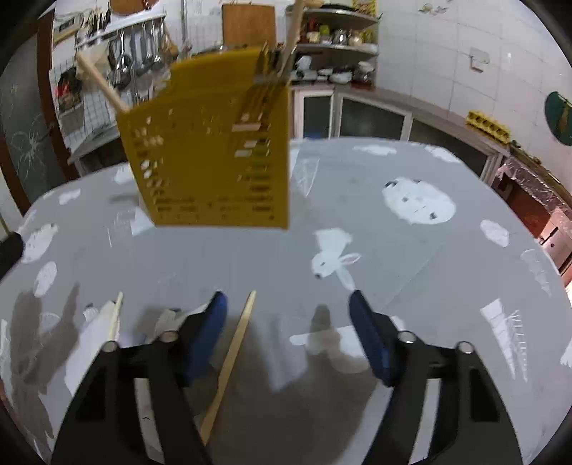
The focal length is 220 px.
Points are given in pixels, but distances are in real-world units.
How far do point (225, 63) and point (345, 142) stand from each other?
0.242m

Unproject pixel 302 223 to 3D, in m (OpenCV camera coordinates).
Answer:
(0.015, -0.011, 0.212)

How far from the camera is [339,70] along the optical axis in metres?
1.488

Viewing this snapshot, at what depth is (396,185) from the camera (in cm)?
26.0

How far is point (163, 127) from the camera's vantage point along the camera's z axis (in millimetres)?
141

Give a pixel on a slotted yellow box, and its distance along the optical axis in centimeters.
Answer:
[215,150], 15.7 centimeters

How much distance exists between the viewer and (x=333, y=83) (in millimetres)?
1191

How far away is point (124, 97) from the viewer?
88.6cm

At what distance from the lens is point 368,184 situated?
258mm

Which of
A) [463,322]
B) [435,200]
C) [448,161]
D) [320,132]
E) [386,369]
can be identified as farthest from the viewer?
[320,132]

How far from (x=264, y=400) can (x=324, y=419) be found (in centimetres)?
3.8

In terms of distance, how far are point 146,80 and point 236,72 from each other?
1337 millimetres

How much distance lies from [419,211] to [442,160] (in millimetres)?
227

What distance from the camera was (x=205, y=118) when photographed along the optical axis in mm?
138

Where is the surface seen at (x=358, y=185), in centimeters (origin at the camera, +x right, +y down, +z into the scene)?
(8.8, -6.1, 25.6)

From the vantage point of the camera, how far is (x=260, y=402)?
102 millimetres

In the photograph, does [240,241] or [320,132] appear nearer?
[240,241]

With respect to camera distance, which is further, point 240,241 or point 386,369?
point 240,241
